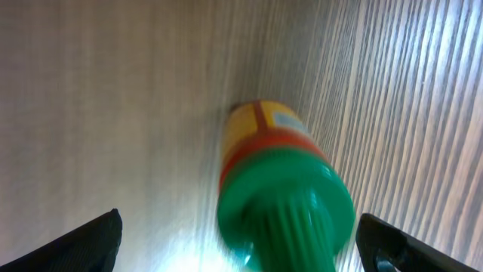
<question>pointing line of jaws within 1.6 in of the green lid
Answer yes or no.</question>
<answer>Yes.</answer>
